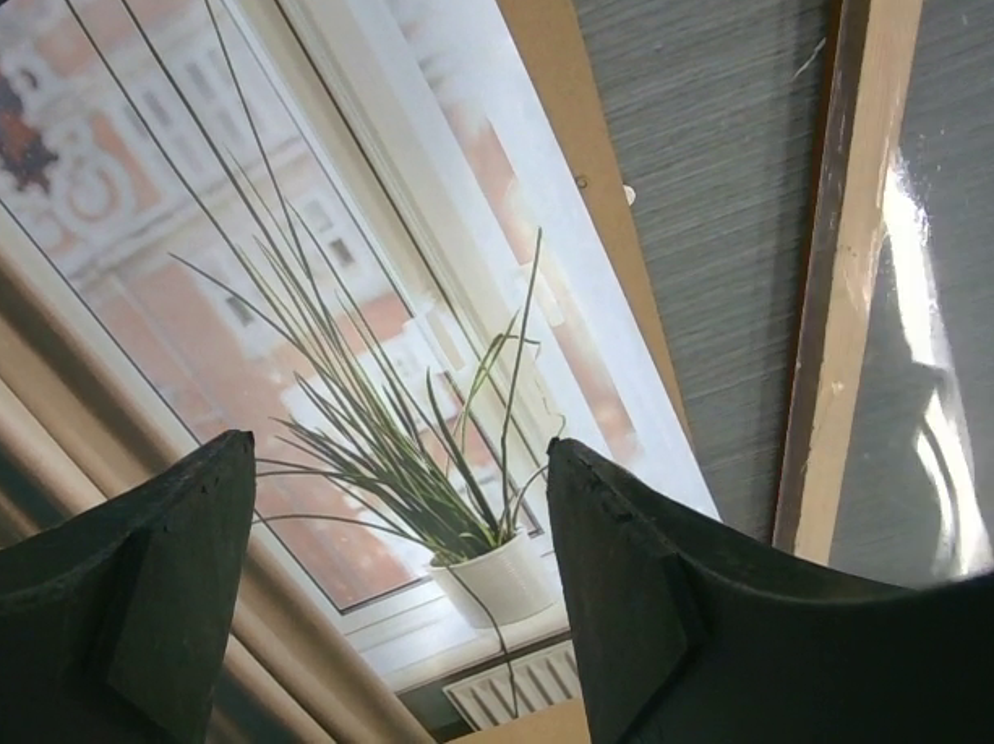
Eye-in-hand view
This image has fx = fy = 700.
Ignoring sideways offset, the pane seen at <25, 102> is ahead of the fingertips along the tool axis by 11.6 centimeters.
The horizontal offset in the image from the tool tip to the pane seen at <25, 102> is 11.6 centimeters to the left.
